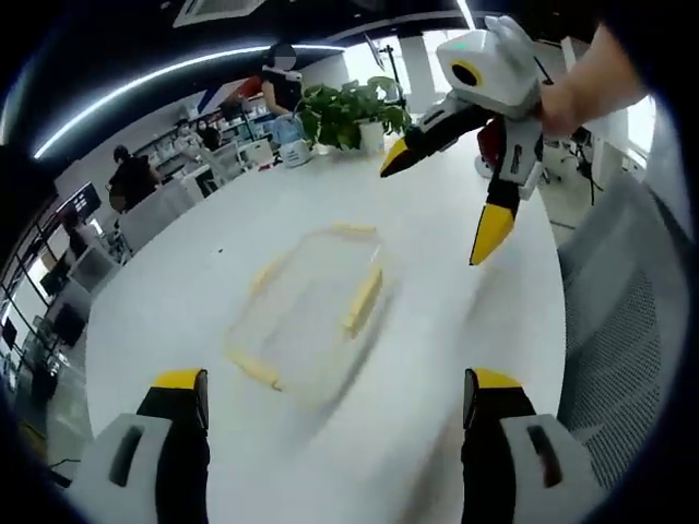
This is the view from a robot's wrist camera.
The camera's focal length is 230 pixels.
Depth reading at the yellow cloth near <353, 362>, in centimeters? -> No yellow cloth in view, so I can't say.
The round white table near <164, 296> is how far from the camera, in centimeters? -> about 38 cm
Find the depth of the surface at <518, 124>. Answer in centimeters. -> about 12 cm
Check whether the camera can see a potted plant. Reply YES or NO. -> YES
